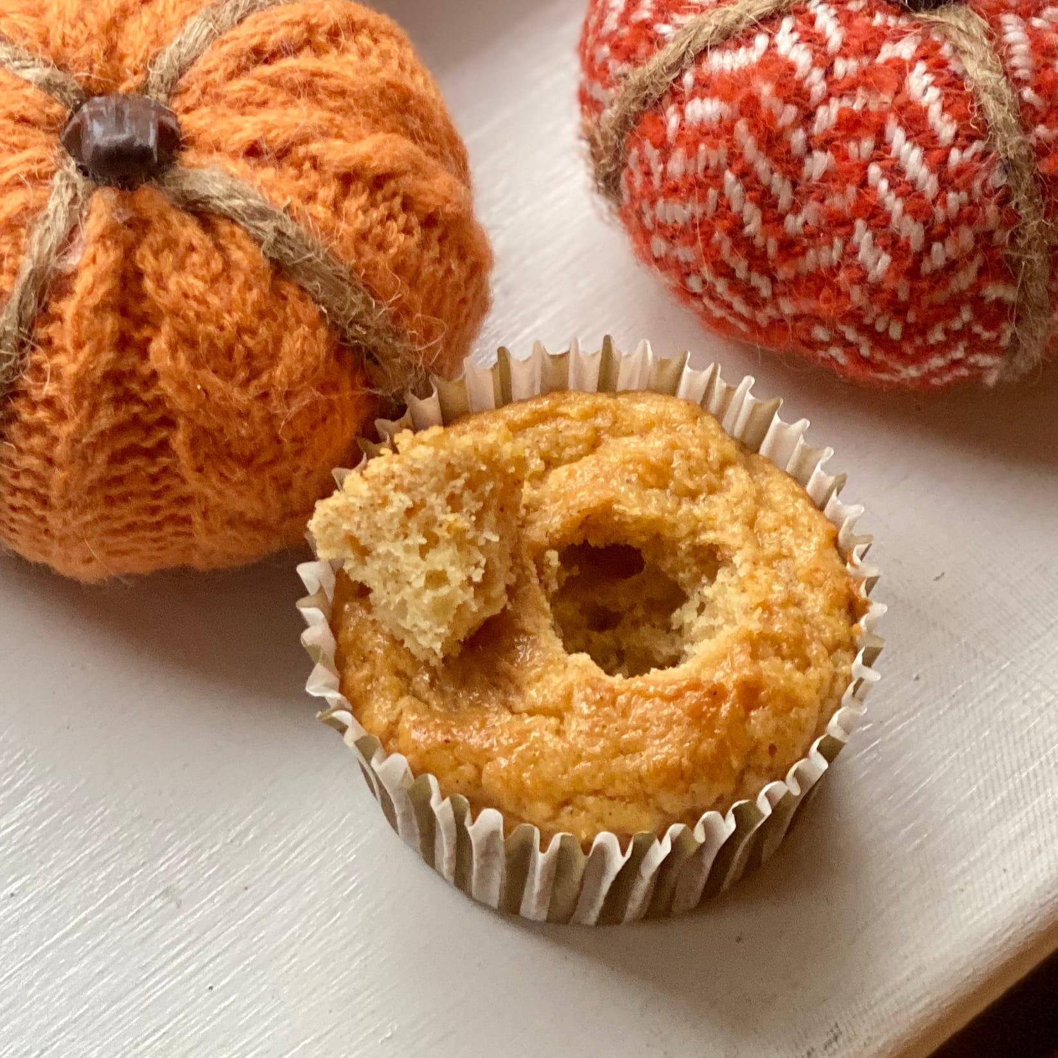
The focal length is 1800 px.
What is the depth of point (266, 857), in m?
0.23
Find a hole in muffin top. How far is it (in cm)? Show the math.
Pixel: (617, 609)
Opposite edges: (559, 552), (676, 665)
Size in pixels = √((676 - 559)² + (665 - 552)²) = 163 px
True size ≈ 2.0 cm
Distance = focal length × true size / size in pixels = 1800 × 2.0 / 163 = 22.1 cm
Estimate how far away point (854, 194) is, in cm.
22.1
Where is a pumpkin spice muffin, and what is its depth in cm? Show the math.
Pixel: (586, 613)
Opposite edges: (320, 554), (853, 655)
Size in pixels = √((853 - 320)² + (655 - 554)²) = 542 px
True size ≈ 6.2 cm
Distance = focal length × true size / size in pixels = 1800 × 6.2 / 542 = 20.6 cm
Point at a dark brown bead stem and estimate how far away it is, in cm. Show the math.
Pixel: (122, 139)
Opposite edges: (62, 139), (179, 139)
Size in pixels = 179 - 62 = 117 px
True size ≈ 1.3 cm
Distance = focal length × true size / size in pixels = 1800 × 1.3 / 117 = 20.0 cm
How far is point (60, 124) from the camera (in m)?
0.21
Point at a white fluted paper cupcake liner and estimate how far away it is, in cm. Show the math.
Pixel: (645, 855)
Opposite edges: (548, 918), (671, 360)
Size in pixels = √((671 - 548)² + (918 - 360)²) = 571 px
True size ≈ 6.7 cm
Distance = focal length × true size / size in pixels = 1800 × 6.7 / 571 = 21.1 cm
